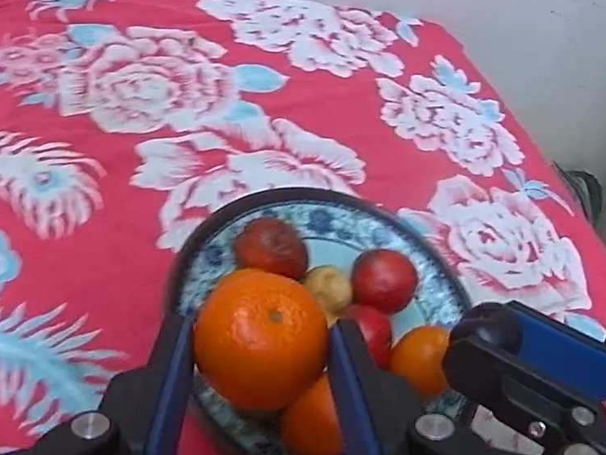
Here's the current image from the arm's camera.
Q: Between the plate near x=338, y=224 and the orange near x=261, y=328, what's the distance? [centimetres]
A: 15.0 cm
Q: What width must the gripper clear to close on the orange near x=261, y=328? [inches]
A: 1.3 in
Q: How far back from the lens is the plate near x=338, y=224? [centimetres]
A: 25.4 cm
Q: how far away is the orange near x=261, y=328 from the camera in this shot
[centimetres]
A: 11.1 cm
